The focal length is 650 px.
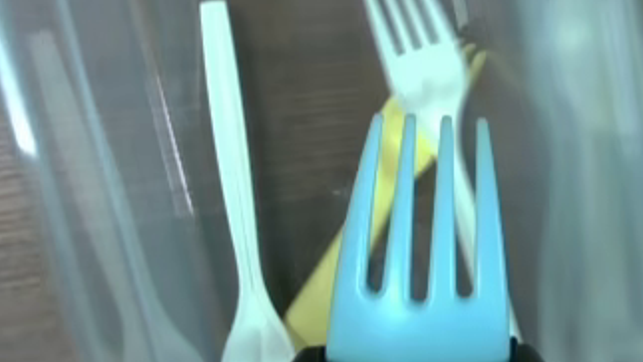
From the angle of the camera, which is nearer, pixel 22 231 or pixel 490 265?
pixel 490 265

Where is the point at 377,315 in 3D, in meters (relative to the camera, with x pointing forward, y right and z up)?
(0.090, 0.008, -0.018)

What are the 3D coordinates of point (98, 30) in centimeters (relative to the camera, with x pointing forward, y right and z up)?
(23.6, -7.6, 5.2)

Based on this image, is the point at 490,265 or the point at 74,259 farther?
the point at 74,259

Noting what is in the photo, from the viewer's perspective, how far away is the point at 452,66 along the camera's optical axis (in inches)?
9.18

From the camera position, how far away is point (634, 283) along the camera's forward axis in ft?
0.811

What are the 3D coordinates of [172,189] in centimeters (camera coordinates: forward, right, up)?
(24.4, -5.2, -0.3)

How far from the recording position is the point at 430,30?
234 mm

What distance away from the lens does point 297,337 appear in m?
0.241

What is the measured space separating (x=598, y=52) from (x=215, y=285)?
16.8 cm

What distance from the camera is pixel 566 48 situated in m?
0.236

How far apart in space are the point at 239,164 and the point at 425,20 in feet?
0.281

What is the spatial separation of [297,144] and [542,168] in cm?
9.5

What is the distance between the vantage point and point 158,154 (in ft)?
0.795

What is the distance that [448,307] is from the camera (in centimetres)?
8.8

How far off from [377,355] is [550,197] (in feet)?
0.587

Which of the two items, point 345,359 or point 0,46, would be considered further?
point 0,46

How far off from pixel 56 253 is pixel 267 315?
0.077 metres

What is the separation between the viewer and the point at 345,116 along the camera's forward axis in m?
0.241

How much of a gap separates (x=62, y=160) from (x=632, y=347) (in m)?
0.231

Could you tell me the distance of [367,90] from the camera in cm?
24.0
